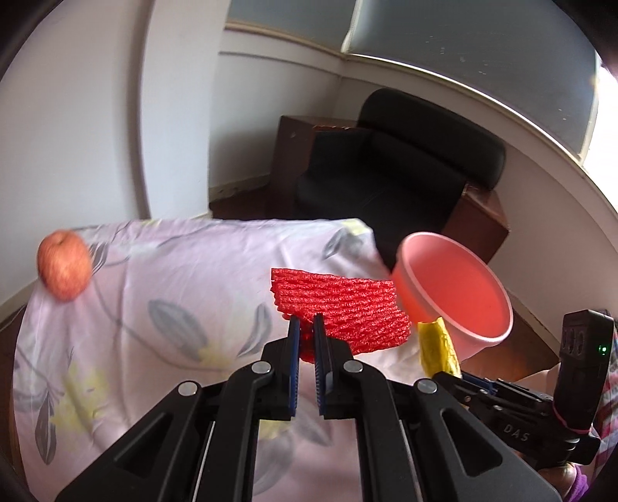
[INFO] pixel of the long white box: No long white box visible
[INFO] the point at (x=307, y=370) distance to camera: 0.208 meters
[INFO] wrapper (x, y): (x=438, y=344)
[INFO] the point at (x=279, y=282) distance from viewpoint: 0.150 meters
